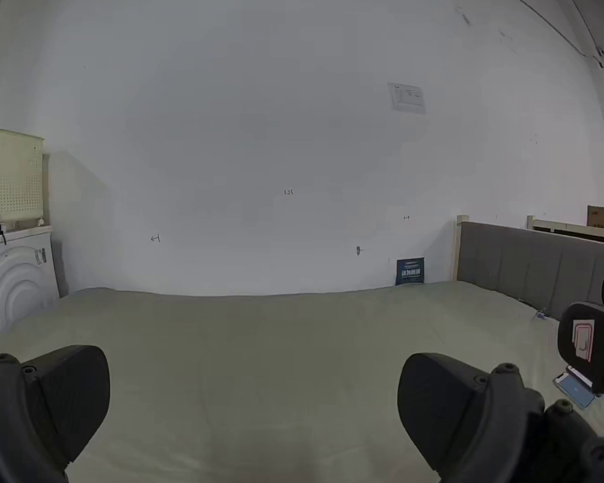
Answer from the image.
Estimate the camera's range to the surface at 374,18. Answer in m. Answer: I'd say 1.096 metres.
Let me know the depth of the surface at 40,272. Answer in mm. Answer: 783 millimetres.
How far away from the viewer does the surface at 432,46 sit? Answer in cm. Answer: The depth is 117.3 centimetres.
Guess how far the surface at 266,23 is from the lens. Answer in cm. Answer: About 100.9 centimetres.
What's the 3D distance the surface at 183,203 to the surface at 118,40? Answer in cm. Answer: It's about 106.1 centimetres.
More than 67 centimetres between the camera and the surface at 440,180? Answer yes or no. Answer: yes
